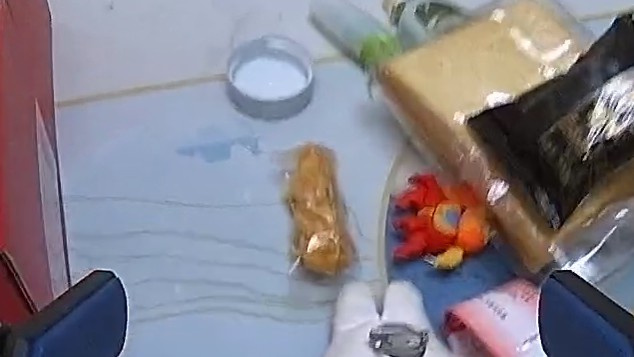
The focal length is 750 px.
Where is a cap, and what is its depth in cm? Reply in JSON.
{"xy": [270, 77], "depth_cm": 34.2}
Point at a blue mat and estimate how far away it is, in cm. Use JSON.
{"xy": [183, 197], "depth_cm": 29.9}
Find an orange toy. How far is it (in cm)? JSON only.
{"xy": [442, 222], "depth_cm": 28.2}
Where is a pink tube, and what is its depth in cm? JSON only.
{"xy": [502, 322], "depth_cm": 24.0}
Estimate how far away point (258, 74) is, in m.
0.343
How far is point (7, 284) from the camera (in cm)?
16.3
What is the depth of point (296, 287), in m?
0.275
